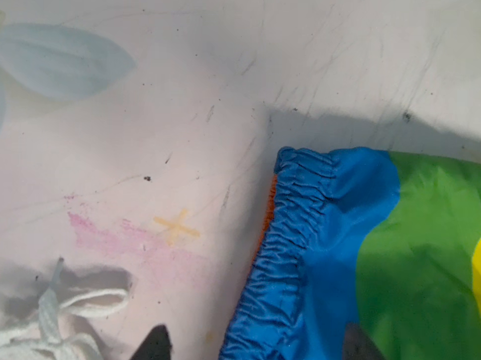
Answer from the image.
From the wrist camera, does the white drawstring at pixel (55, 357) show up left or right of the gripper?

left

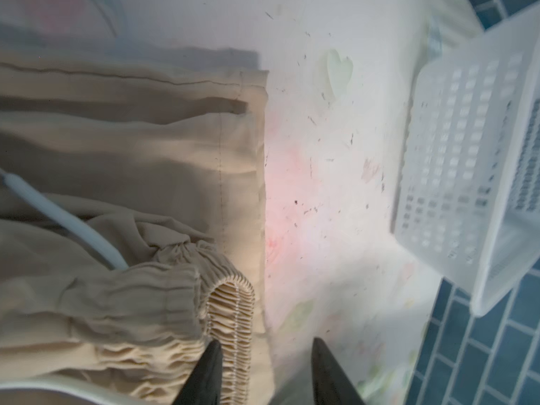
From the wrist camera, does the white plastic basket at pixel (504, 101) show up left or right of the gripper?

right

